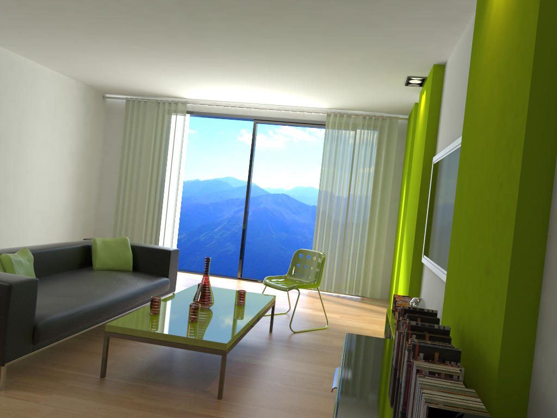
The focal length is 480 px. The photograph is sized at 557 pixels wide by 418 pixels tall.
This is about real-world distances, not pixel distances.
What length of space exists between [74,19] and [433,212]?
3.49 metres

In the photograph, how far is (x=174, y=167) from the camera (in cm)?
733

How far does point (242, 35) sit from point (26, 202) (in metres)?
3.73

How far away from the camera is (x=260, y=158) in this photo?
44.1 feet

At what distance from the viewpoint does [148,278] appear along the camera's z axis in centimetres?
470

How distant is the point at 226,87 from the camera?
20.4 feet

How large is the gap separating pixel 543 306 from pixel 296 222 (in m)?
11.9

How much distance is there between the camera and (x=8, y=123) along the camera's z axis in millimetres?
5631

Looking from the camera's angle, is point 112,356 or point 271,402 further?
point 112,356

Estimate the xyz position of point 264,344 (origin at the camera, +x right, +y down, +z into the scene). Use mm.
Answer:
(-120, 1171, 4161)

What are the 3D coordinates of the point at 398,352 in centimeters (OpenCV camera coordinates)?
(51, 61, 207)

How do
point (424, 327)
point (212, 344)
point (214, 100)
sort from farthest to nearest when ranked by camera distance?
point (214, 100) > point (212, 344) > point (424, 327)

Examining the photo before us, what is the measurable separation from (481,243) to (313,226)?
37.2 feet

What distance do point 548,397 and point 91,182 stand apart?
23.5ft

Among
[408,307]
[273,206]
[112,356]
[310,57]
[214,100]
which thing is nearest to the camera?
[408,307]

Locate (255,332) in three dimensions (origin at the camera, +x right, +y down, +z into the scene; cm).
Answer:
(-22, 116, 451)

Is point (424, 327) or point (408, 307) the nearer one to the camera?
point (424, 327)

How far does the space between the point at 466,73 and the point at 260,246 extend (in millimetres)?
10535

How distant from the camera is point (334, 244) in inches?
273

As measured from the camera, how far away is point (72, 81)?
6721 mm

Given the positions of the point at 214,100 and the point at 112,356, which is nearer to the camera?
the point at 112,356

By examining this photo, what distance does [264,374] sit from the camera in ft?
11.4

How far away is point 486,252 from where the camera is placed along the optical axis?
6.16 ft
